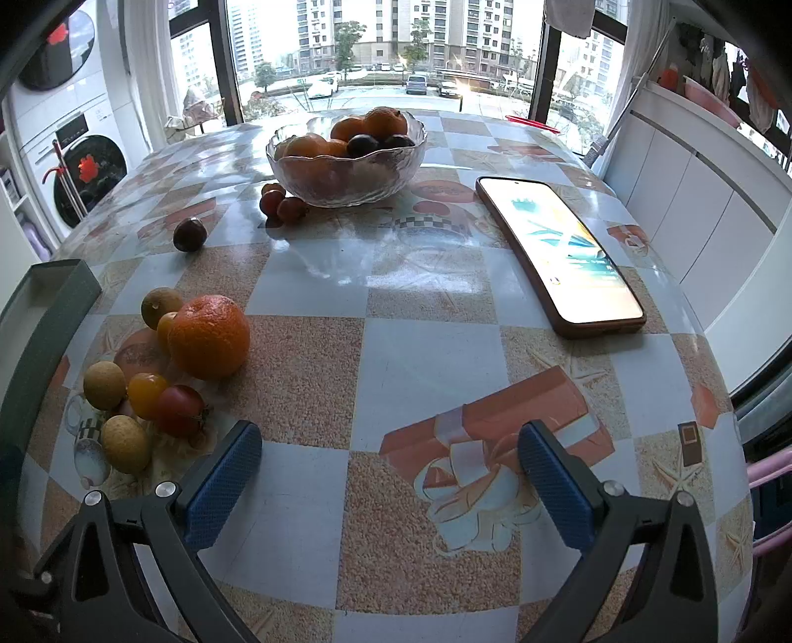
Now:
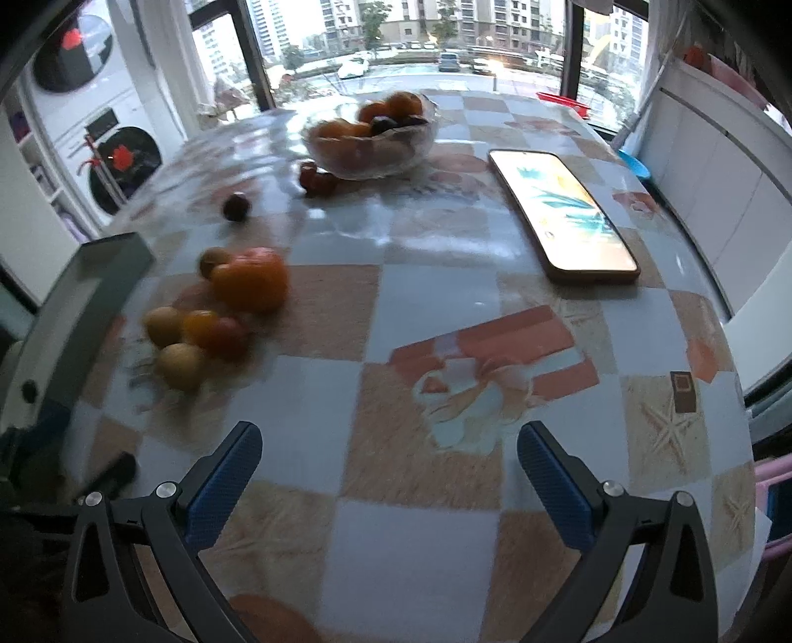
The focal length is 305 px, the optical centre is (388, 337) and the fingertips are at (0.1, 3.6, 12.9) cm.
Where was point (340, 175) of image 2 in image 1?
[311, 202]
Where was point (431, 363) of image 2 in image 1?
[433, 450]
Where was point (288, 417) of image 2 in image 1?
[262, 516]
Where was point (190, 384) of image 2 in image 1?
[138, 466]
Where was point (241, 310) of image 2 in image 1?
[194, 375]
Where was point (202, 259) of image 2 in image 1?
[148, 304]
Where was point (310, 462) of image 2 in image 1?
[296, 570]
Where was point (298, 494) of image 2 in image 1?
[286, 606]
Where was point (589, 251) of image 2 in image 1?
[597, 298]
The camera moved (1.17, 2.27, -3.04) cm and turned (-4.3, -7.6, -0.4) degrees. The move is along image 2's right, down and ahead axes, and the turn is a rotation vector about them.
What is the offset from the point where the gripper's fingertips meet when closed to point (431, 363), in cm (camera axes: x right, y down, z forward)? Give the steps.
Match in image 1: (433, 450)
Lens distortion: small
With the camera's turn undone = (433, 450) rotated by (4.3, 7.6, 0.4) degrees = (473, 428)
Shift in y = 428 - 363 = 65 px
Pixels from centre = 428 - 337 = 91 px
Depth = (focal length × move down - pixels from centre × move ahead) / shift = (305 × 2.27 - 91 × (-3.04)) / 65 = (692.35 - (-276.64)) / 65 = 968.99 / 65 = 14.9 cm
Right of the camera = (x - centre x) × depth / focal length = (431 - 388) × 14.9 / 305 = 2.1 cm
Down from the camera = (y - centre y) × depth / focal length = (363 - 337) × 14.9 / 305 = 1.3 cm
From the fingertips = (right, down, depth) - fingertips = (2.1, 1.3, 14.9) - (0.1, 3.6, 12.9) = (2.0, -2.3, 2.0) cm
Would closing now pinch that exact spot? no
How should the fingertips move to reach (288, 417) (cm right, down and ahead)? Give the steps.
Match in image 1: (262, 516)
Lens distortion: too large to triangulate
Depth ≈ 13.3 cm
Right of the camera ≈ -4.6 cm
Down from the camera ≈ 3.7 cm
From the fingertips = (right, down, depth) - fingertips = (-4.6, 3.7, 13.3) - (0.1, 3.6, 12.9) = (-4.7, 0.1, 0.4) cm
Would closing now pinch that exact spot? maybe
